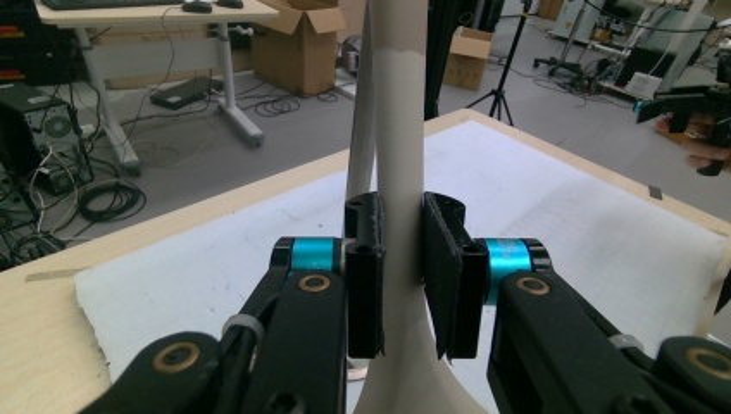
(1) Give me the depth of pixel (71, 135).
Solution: roughly 1.4 m
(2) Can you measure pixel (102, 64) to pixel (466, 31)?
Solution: roughly 2.5 m
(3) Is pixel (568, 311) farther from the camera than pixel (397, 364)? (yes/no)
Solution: no
